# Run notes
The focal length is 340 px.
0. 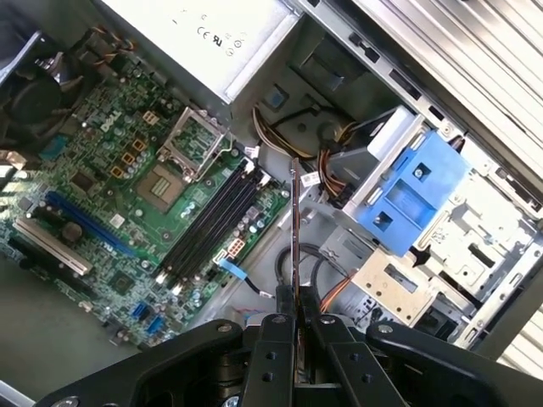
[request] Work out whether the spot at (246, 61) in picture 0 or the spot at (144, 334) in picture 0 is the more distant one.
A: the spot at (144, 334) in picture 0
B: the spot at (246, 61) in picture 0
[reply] A: the spot at (144, 334) in picture 0
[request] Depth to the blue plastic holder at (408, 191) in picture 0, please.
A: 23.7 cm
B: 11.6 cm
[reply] A: 23.7 cm
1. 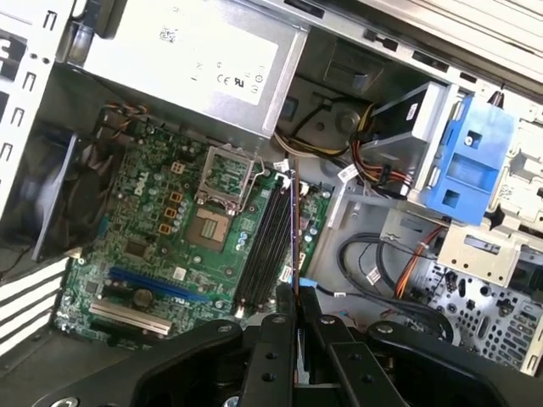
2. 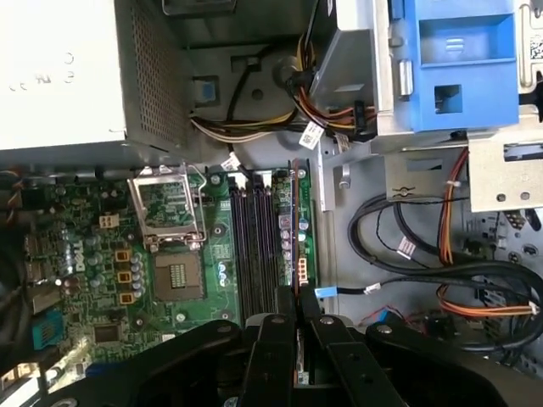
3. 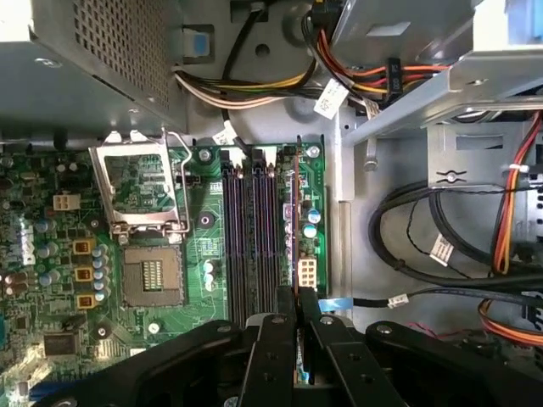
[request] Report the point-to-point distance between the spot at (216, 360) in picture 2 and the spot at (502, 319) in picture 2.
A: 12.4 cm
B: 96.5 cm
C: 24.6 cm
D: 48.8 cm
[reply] C: 24.6 cm
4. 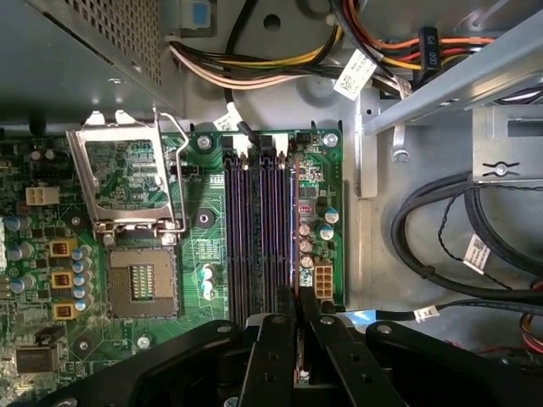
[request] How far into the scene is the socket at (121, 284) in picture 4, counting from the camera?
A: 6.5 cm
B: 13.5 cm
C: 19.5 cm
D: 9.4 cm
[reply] C: 19.5 cm
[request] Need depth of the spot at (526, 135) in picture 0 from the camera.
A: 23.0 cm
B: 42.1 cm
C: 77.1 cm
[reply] A: 23.0 cm
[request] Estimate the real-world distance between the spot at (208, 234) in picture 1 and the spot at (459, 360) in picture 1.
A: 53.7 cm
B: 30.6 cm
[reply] B: 30.6 cm
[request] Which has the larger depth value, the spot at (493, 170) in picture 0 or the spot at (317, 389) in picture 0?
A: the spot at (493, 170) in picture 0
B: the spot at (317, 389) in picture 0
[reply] A: the spot at (493, 170) in picture 0
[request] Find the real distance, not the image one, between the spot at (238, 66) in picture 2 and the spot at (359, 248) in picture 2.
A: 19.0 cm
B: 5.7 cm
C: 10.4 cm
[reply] A: 19.0 cm
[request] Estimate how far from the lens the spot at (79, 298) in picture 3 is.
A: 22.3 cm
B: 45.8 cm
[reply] A: 22.3 cm
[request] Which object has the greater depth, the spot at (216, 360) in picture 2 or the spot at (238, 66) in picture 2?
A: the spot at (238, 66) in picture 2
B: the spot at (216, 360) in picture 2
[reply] A: the spot at (238, 66) in picture 2
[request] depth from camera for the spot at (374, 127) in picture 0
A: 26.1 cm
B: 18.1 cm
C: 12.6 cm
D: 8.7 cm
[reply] A: 26.1 cm
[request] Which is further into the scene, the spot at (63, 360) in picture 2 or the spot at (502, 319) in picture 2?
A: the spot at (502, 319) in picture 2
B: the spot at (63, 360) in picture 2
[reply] B: the spot at (63, 360) in picture 2
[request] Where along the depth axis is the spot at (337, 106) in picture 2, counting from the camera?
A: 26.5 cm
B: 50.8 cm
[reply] A: 26.5 cm
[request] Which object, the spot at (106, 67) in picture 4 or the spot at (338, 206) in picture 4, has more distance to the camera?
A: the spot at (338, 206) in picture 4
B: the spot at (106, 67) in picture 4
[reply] A: the spot at (338, 206) in picture 4
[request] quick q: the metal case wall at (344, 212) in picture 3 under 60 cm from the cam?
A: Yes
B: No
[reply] A: Yes
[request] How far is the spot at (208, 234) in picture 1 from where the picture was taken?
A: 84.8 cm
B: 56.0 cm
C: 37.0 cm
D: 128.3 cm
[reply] C: 37.0 cm
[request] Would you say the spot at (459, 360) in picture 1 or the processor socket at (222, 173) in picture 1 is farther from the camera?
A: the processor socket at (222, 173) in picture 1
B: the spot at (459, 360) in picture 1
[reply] A: the processor socket at (222, 173) in picture 1
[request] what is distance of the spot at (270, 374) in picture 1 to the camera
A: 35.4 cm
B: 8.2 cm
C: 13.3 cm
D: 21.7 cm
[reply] B: 8.2 cm
